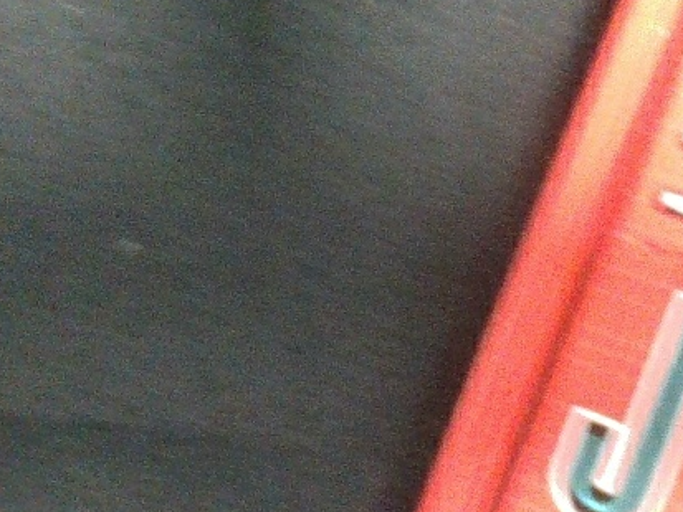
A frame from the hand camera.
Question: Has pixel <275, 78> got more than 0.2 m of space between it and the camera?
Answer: no

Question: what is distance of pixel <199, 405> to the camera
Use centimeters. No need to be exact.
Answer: 14 cm

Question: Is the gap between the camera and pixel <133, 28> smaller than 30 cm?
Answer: yes

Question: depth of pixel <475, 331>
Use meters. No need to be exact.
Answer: 0.13 m

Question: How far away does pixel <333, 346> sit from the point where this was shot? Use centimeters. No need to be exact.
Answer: 13 cm

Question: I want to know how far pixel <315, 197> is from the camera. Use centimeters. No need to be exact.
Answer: 13 cm

